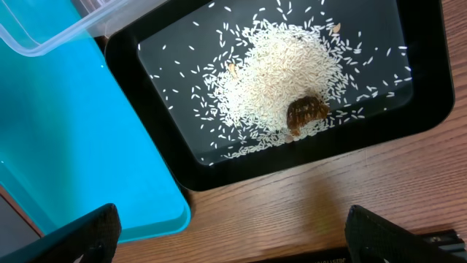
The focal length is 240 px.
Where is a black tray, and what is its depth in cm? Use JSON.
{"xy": [168, 44], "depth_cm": 24.9}
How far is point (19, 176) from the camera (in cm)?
38.8
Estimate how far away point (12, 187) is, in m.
0.390
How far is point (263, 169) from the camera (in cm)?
26.4
